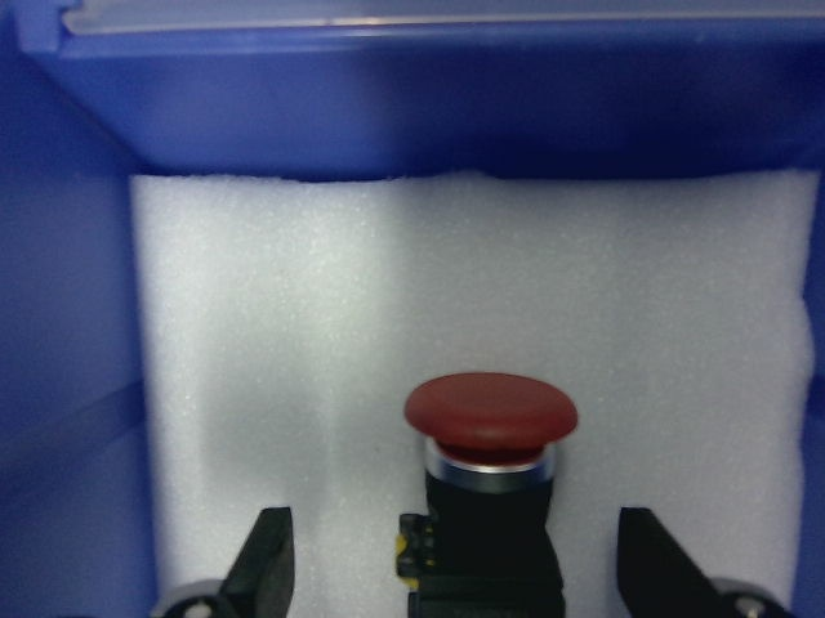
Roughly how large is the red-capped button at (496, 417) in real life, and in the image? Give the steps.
True size ~ 3.8 cm
Edges: (406, 417), (576, 417)
Size in the image = 576 - 406 = 170 px
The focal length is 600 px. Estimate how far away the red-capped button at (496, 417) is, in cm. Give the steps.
Distance from the camera = focal length * true size / size in the image = 600 * 3.8 / 170 = 13.4 cm
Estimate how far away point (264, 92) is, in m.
0.125
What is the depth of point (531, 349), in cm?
15.5
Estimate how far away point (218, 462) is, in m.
0.159
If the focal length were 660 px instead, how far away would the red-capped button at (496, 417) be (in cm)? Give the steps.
Distance from the camera = focal length * true size / size in the image = 660 * 3.8 / 170 = 14.8 cm
